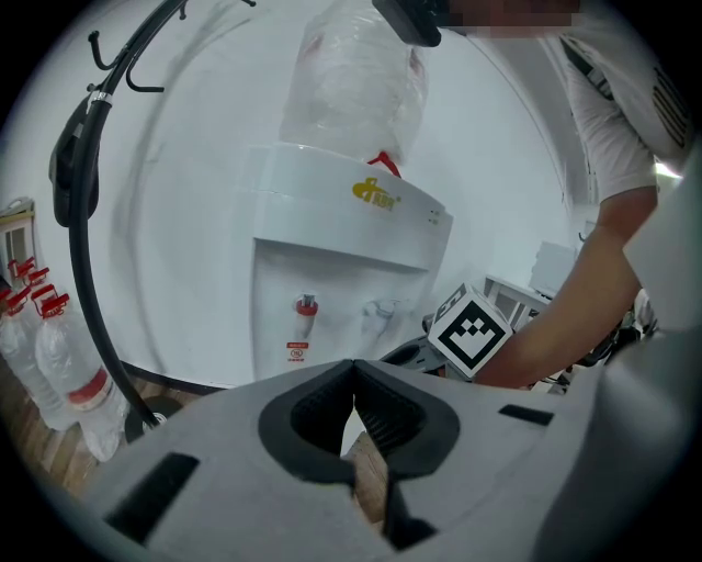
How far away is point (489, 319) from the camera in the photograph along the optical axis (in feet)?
0.441

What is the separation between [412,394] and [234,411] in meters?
0.077

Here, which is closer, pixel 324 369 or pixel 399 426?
pixel 399 426

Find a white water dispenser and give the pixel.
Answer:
(340,254)

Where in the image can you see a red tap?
(307,310)

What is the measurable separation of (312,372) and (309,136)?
0.326 meters

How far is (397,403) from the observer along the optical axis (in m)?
0.065

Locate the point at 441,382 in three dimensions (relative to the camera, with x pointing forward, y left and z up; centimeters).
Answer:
(6.8, -4.4, -5.0)

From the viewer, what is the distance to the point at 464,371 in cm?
14.3

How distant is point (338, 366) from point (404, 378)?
0.128ft

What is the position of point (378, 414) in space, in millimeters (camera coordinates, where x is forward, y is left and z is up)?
(77, -15, -75)

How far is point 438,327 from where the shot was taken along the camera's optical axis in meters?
0.161

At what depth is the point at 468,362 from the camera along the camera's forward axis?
0.142 metres

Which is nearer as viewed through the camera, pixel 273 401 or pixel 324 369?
pixel 273 401

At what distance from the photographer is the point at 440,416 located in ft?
0.153

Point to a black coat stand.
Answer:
[82, 177]

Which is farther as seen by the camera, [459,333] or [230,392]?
[459,333]

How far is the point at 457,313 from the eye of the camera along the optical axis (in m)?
0.152

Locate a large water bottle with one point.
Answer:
[352,78]

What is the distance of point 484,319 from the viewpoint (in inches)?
5.41

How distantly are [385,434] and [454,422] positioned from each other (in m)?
0.049
